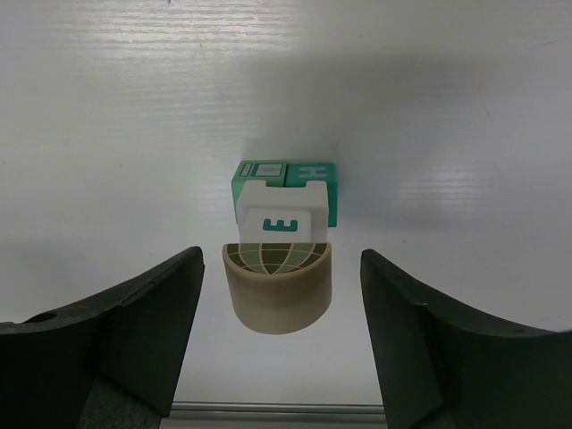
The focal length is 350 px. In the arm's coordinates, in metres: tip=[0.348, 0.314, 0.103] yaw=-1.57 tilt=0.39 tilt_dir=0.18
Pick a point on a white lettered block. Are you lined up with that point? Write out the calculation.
White lettered block: pixel (279, 222)
Where the gripper would land: (280, 256)
Gap right in the image ≈ -0.002 m
Gap up in the image ≈ 0.009 m
Image right, in the arm's axes = (cos(yaw), sin(yaw)) = (cos(-1.57), sin(-1.57)) = (0.001, -1.000)
Image up, in the arm's axes = (-sin(yaw), cos(yaw)) = (1.000, 0.001)
Move = gap right × image right + gap up × image up = -0.002 × (0.001, -1.000) + 0.009 × (1.000, 0.001) = (0.009, 0.002) m
New position = tip + move = (0.348, 0.314) + (0.009, 0.002) = (0.357, 0.316) m
Distance to move = √(0.009² + 0.002²) = 0.009 m
Lined up (within 0.02 m)? 0.009 < 0.02, so yes
